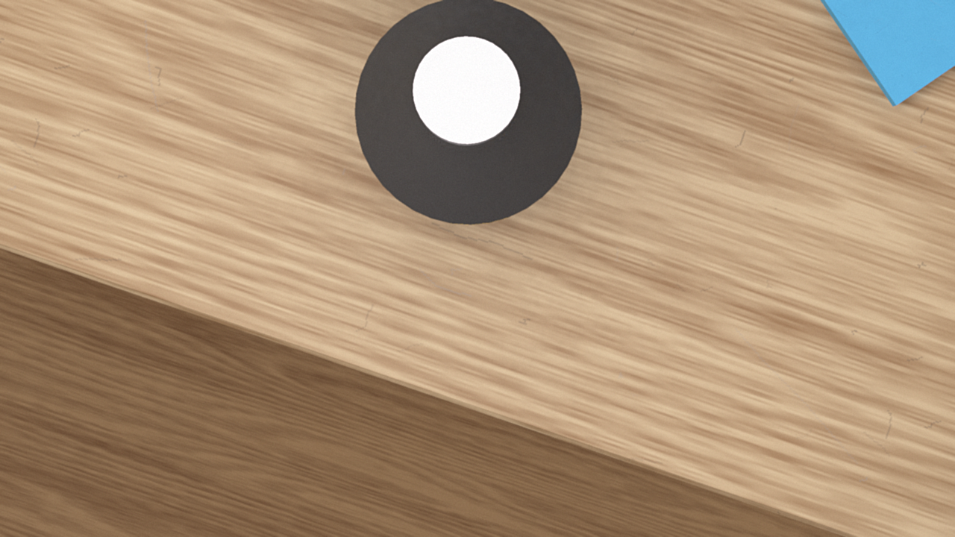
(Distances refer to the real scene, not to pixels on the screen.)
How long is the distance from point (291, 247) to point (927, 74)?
27.4 cm

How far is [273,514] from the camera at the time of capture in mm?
1847

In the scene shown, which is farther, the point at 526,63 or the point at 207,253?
the point at 207,253

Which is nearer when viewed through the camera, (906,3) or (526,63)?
(526,63)

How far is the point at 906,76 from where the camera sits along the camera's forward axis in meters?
0.916

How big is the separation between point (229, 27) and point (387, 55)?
0.216 m

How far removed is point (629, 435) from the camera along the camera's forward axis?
92.8cm

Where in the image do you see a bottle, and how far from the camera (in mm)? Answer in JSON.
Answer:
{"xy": [468, 111], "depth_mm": 625}

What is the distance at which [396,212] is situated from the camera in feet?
3.039

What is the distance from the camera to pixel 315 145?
0.926 metres

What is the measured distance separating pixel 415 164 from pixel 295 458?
1.159 metres

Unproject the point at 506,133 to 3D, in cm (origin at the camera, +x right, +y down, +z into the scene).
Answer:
(0.9, -4.2, 67.9)

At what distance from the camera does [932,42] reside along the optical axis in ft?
3.005

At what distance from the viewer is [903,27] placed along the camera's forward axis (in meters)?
0.916

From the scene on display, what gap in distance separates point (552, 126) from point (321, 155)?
22.7 centimetres

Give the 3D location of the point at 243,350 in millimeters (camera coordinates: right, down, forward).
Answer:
(-195, 69, 1844)

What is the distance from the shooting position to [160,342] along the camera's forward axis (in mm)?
1844

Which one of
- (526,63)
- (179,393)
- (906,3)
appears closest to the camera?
(526,63)
